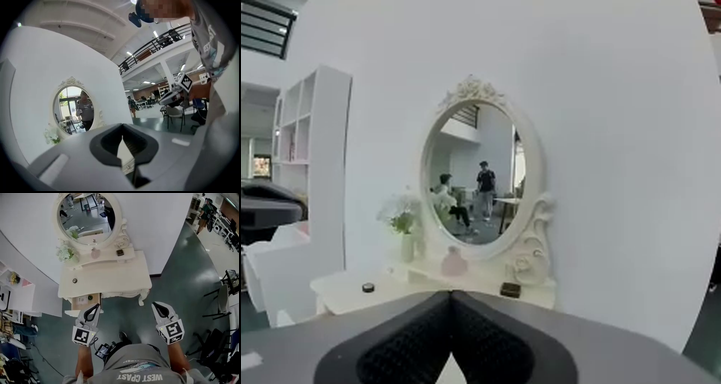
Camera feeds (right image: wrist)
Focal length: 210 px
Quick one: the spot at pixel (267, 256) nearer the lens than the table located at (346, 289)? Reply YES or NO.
NO

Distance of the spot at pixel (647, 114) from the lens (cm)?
60.6 centimetres

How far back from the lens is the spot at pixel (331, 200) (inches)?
49.2 inches

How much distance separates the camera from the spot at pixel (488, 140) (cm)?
84.1 centimetres

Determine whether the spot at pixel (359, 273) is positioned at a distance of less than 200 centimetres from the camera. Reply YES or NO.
YES

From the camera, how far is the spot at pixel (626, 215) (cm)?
64.9 centimetres

